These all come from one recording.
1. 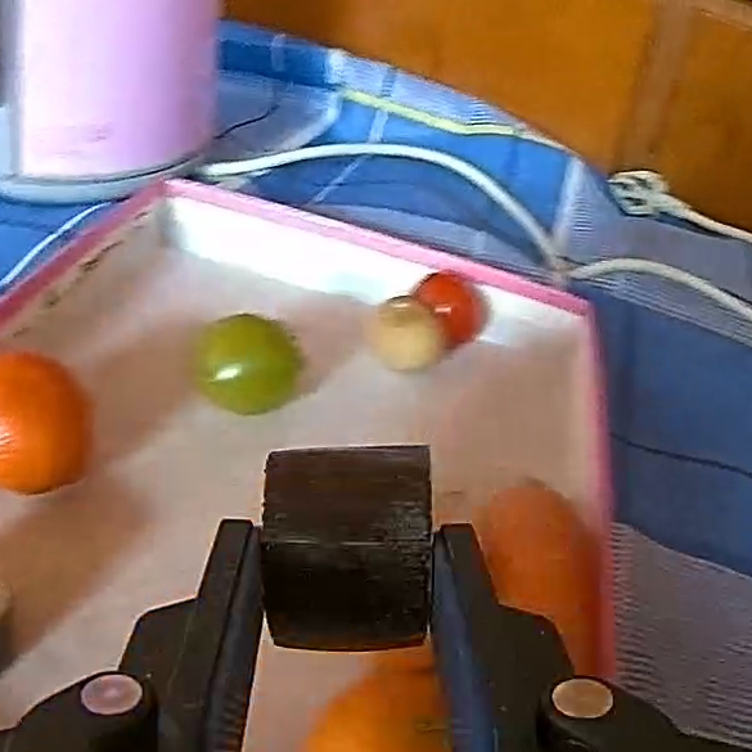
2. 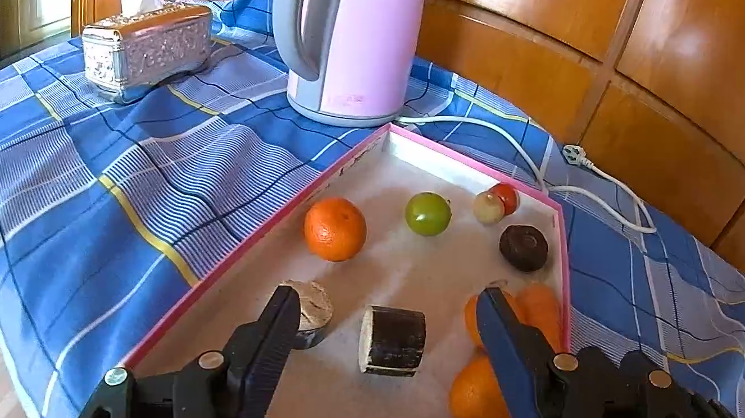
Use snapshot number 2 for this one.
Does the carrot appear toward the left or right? right
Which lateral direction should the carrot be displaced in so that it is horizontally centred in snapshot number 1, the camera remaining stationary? left
